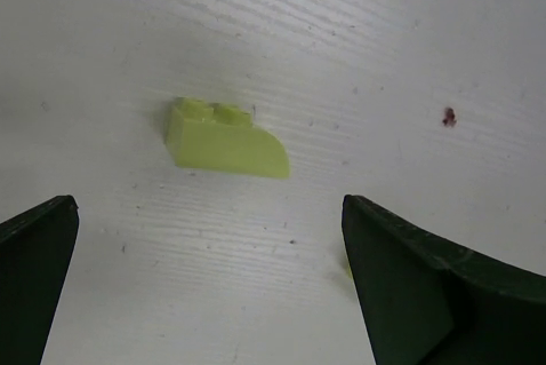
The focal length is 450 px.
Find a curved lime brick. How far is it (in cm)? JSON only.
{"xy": [216, 137], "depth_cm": 17.2}
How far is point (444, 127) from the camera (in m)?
0.24
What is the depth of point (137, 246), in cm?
21.0
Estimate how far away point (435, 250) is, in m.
0.10
